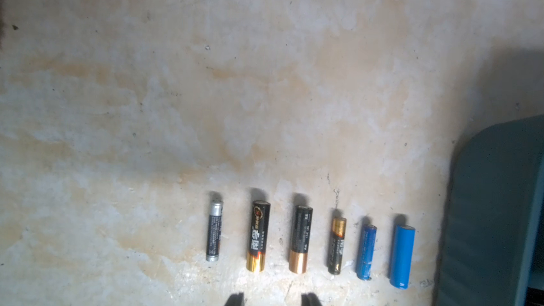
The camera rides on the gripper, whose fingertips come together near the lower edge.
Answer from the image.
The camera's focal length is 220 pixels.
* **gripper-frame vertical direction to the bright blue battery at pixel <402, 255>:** Down
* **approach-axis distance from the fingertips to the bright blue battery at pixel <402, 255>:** 69 mm
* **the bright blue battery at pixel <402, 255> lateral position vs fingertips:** Right: 101 mm
